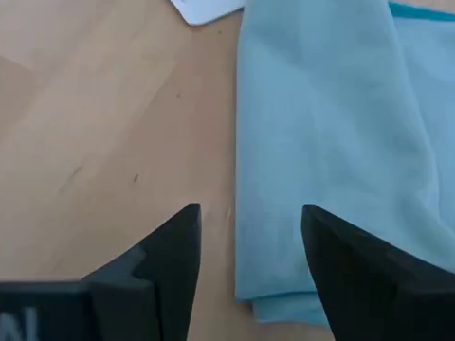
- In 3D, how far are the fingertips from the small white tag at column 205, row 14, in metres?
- 0.128 m
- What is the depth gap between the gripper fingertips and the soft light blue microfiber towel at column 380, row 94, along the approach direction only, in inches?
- 2.3 in
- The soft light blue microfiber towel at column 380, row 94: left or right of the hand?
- right
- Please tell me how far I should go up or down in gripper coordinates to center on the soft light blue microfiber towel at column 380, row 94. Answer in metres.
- 0.038 m up
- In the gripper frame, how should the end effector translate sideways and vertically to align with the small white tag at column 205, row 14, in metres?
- 0.017 m left; 0.078 m up
